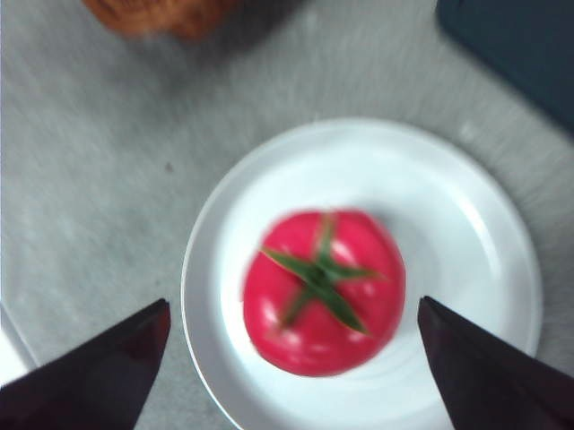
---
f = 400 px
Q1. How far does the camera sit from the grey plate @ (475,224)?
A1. 0.214 m.

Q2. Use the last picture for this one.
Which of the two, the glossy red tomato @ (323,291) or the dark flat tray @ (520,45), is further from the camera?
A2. The dark flat tray.

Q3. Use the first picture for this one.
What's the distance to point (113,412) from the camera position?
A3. 0.092 m.

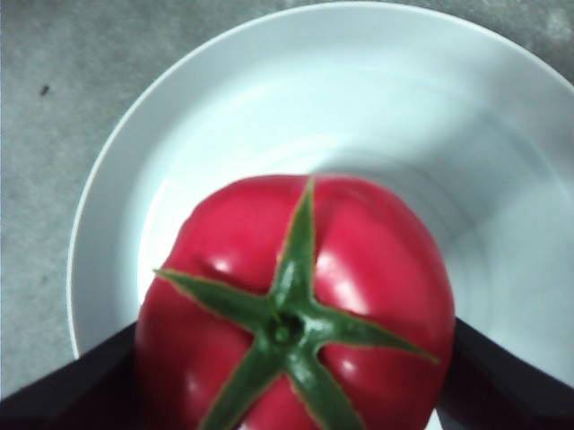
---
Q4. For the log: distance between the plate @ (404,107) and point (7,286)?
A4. 0.174 m.

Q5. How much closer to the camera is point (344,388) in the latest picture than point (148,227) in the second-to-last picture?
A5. 0.198 m.

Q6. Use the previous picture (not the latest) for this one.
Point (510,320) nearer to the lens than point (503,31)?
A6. Yes.

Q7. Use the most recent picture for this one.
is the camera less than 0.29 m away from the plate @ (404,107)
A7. Yes.

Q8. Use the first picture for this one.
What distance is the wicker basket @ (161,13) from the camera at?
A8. 0.222 m.

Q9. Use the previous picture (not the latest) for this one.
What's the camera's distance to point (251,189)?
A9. 0.246 m.

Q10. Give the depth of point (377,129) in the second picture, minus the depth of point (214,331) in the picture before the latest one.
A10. -0.099 m.

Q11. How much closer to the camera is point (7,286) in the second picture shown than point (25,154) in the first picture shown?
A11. 0.131 m.

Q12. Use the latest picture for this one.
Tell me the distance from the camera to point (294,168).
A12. 0.142 m.

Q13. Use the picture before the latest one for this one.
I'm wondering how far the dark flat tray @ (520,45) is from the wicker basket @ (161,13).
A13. 0.200 m.

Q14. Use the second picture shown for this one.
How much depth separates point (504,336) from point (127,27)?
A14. 0.025 m.

